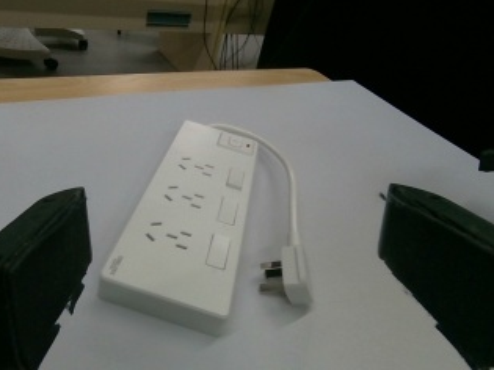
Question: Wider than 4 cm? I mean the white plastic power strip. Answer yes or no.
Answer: Yes.

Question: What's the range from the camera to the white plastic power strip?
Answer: Roughly 22.3 cm.

